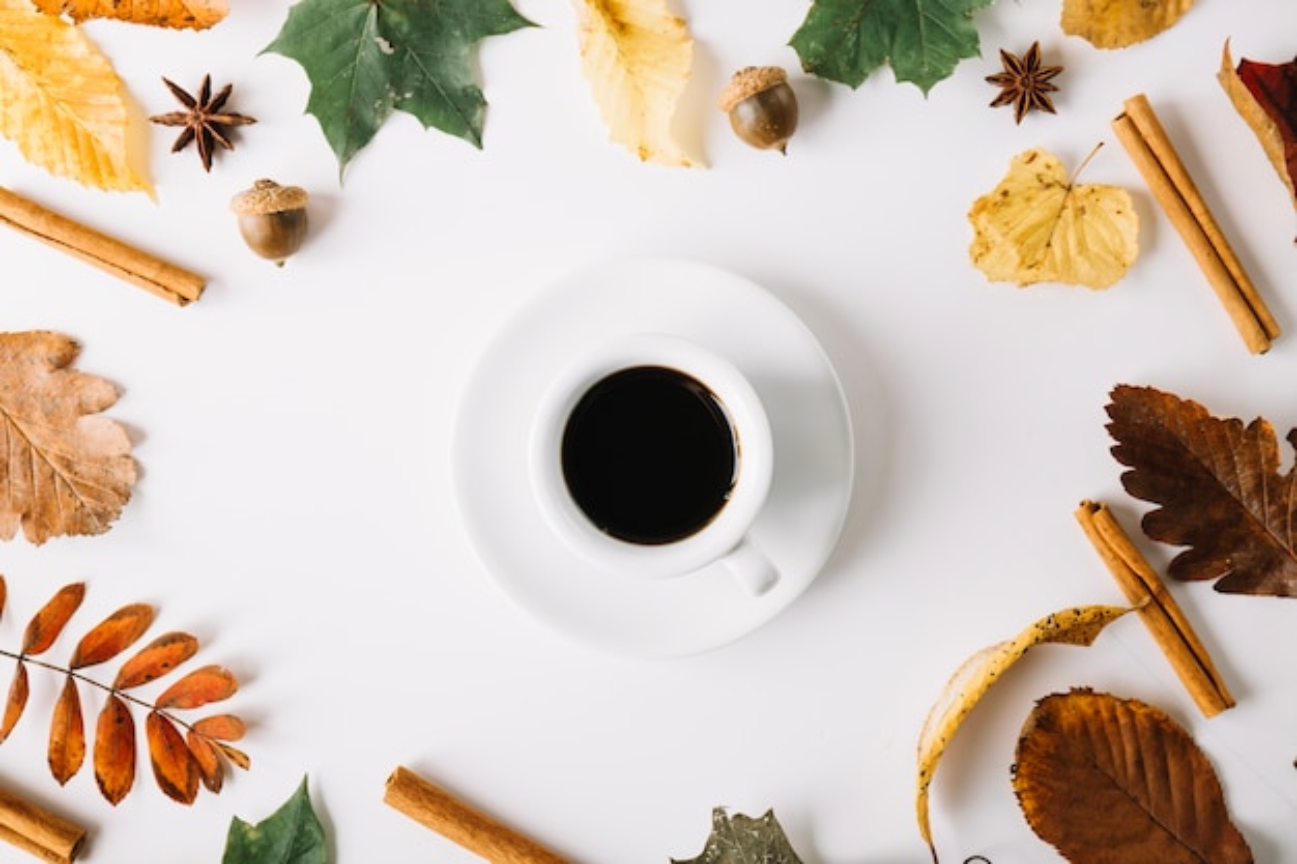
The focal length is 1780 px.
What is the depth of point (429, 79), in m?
0.637
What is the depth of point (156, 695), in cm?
65.5
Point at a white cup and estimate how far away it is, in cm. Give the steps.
Position in the image: (655, 461)
Endpoints: (566, 367), (771, 587)
Apparent span = sqrt((771 - 566)^2 + (587 - 367)^2) = 301 px
Physical span ≈ 10.1 cm
Depth = focal length * physical span / apparent span = 1780 * 10.1 / 301 = 59.7 cm
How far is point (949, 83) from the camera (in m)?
0.642
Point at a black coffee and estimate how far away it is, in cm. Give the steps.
Position in the image: (649, 454)
Endpoints: (618, 371), (680, 537)
Apparent span = sqrt((680 - 618)^2 + (537 - 371)^2) = 177 px
Physical span ≈ 6.0 cm
Depth = focal length * physical span / apparent span = 1780 * 6.0 / 177 = 60.3 cm
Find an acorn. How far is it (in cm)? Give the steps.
Position in the image: (761, 106)
Endpoints: (744, 69), (782, 152)
Apparent span = sqrt((782 - 744)^2 + (152 - 69)^2) = 91 px
Physical span ≈ 3.2 cm
Depth = focal length * physical span / apparent span = 1780 * 3.2 / 91 = 62.6 cm
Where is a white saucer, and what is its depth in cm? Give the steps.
Position in the image: (717, 330)
Endpoints: (481, 554), (825, 359)
Apparent span = sqrt((825 - 481)^2 + (554 - 359)^2) = 395 px
Physical span ≈ 13.8 cm
Depth = focal length * physical span / apparent span = 1780 * 13.8 / 395 = 62.2 cm
